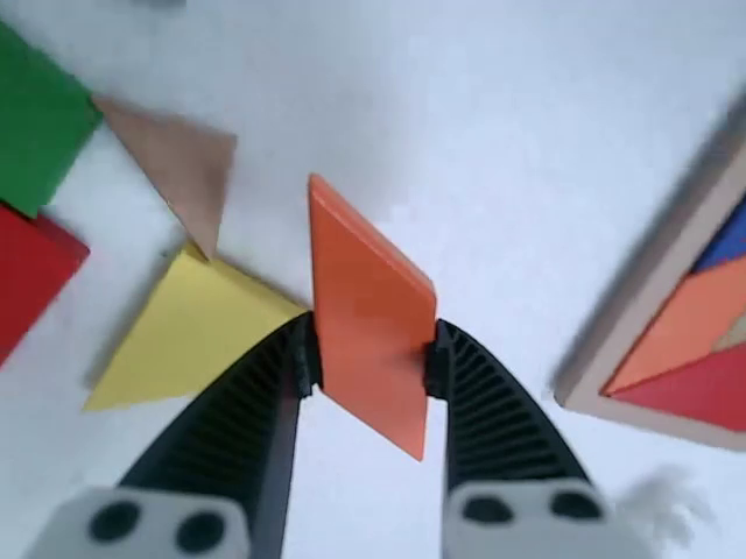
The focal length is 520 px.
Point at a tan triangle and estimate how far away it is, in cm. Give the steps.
Pixel: (176, 163)
Endpoints: (150, 179), (218, 130)
Apparent size = sqrt((218 - 150)^2 + (179 - 130)^2) = 84 px
Actual size: about 2.1 cm
Distance = focal length * actual size / apparent size = 520 * 2.1 / 84 = 13.0 cm
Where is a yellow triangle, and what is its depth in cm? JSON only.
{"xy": [188, 332], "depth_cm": 15.2}
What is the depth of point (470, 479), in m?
0.08
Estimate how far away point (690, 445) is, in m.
0.20
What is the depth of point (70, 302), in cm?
15.3
